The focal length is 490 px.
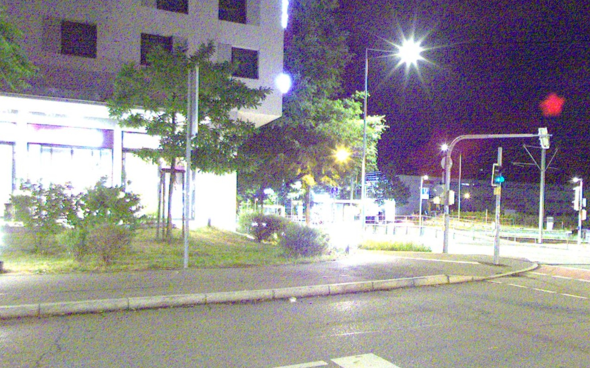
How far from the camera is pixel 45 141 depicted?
777 inches

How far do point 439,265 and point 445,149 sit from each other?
435 inches

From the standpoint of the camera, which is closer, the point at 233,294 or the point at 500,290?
the point at 233,294

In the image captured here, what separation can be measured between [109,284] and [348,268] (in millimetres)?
4591

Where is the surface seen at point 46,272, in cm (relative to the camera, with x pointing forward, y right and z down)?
(845, -406, 141)

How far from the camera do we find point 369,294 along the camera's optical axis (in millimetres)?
8185

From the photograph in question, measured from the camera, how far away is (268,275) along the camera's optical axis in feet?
29.2

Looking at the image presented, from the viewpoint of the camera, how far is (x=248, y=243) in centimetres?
1445

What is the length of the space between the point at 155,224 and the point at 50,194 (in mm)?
4005

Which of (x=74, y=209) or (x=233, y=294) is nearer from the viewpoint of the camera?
(x=233, y=294)

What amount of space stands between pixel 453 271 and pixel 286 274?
13.1 feet

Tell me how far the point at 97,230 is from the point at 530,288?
8.46 m

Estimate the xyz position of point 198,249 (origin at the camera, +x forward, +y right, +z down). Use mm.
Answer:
(12608, -2392, 1586)

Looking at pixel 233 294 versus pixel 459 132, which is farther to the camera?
pixel 459 132

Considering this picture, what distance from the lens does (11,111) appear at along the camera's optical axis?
19128 mm

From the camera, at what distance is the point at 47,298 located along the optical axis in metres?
6.74

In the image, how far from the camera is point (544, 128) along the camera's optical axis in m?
24.3

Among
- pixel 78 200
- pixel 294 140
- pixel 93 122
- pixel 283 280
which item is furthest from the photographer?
pixel 294 140

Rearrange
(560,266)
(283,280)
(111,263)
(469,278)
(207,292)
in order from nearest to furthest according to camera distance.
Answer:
(207,292) < (283,280) < (111,263) < (469,278) < (560,266)

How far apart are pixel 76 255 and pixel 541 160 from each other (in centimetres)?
3601

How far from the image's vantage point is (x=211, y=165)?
52.0 ft

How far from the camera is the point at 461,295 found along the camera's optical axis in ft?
27.3

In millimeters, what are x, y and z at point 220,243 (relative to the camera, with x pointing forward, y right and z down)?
(13892, -2042, 1608)
